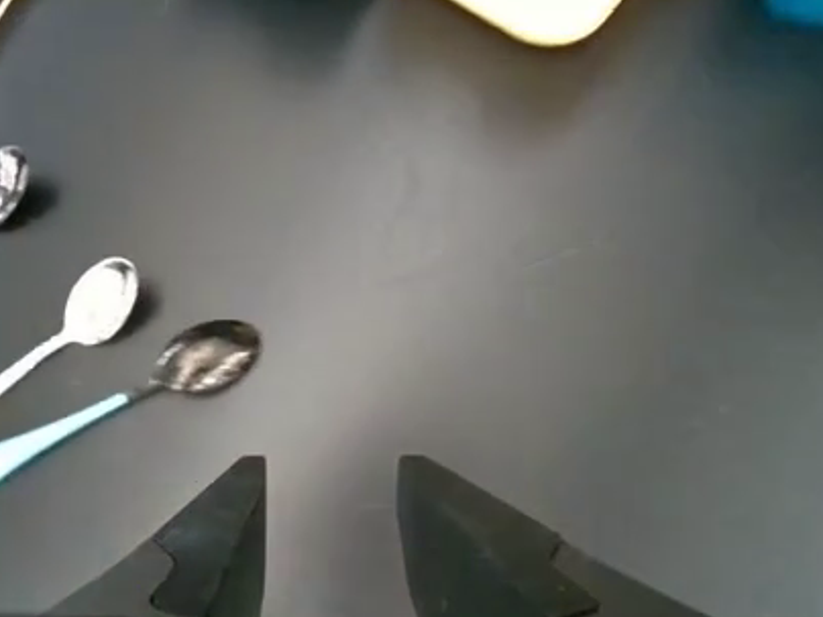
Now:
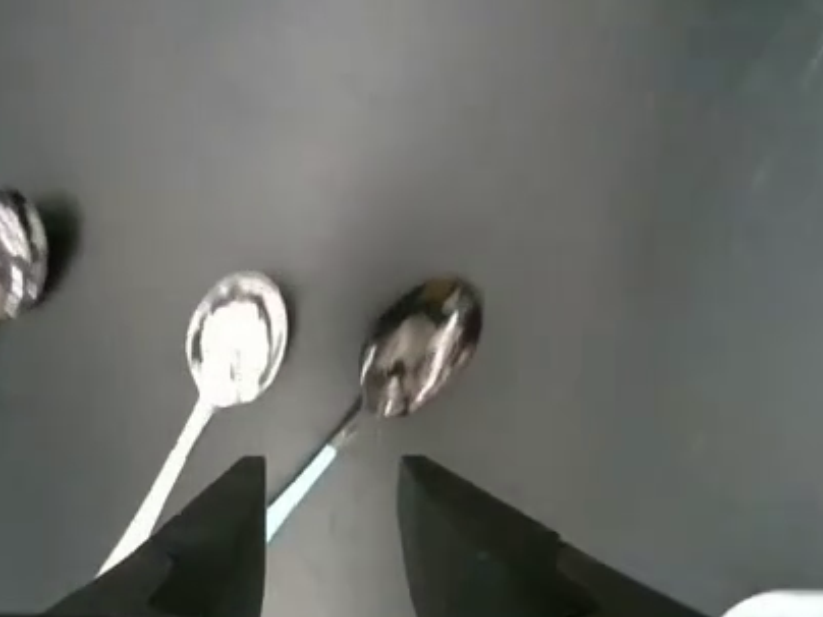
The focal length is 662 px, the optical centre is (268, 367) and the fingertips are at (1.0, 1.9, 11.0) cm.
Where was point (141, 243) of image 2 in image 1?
[86, 221]
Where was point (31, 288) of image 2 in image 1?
[0, 214]
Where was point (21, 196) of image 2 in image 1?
[25, 159]
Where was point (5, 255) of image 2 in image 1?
out of view
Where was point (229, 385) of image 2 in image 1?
[85, 325]
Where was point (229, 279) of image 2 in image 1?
[120, 260]
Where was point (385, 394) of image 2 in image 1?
[177, 376]
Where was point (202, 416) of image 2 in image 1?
[59, 341]
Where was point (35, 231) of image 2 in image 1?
[21, 180]
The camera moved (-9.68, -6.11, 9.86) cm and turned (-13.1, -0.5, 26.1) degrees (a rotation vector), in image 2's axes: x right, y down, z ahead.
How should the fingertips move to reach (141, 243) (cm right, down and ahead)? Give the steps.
Match in image 1: (86, 221)
Lens distortion: small
Without the rotation = (86, 221) rotated by (13.1, 0.5, -26.1) degrees = (-3, 161)
Shift in x = -3 - 141 = -144 px
Pixels from centre = -3 - 268 = -271 px
Depth = (focal length * move right - pixels from centre * move ahead) / shift = (662 * (-9.68) - (-271) * 9.86) / (-144) = (-6408.16 - (-2672.06)) / (-144) = -3736.1 / (-144) = 25.9 cm
Right of the camera = (x - centre x) * depth / focal length = (141 - 268) * 25.9 / 662 = -5.0 cm
Down from the camera = (y - centre y) * depth / focal length = (243 - 367) * 25.9 / 662 = -4.9 cm
Offset = (right, down, depth) - fingertips = (-5.0, -4.9, 25.9) - (1.0, 1.9, 11.0) = (-6.0, -6.8, 14.9) cm
Would the fingertips close on that exact spot? no
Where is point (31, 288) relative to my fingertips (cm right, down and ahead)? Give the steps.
Match in image 1: (0, 214)
Lens distortion: small
Without the rotation = (0, 214) rotated by (13.1, 0.5, -26.1) degrees = (-86, 195)
Shift in x = -86 - 31 = -117 px
Pixels from centre = -86 - 268 = -354 px
Depth = (focal length * move right - pixels from centre * move ahead) / shift = (662 * (-9.68) - (-354) * 9.86) / (-117) = (-6408.16 - (-3490.44)) / (-117) = -2917.72 / (-117) = 24.9 cm
Right of the camera = (x - centre x) * depth / focal length = (31 - 268) * 24.9 / 662 = -8.9 cm
Down from the camera = (y - centre y) * depth / focal length = (288 - 367) * 24.9 / 662 = -3.0 cm
Offset = (right, down, depth) - fingertips = (-8.9, -3.0, 24.9) - (1.0, 1.9, 11.0) = (-9.9, -4.9, 13.9) cm
Would the fingertips close on that exact spot? no
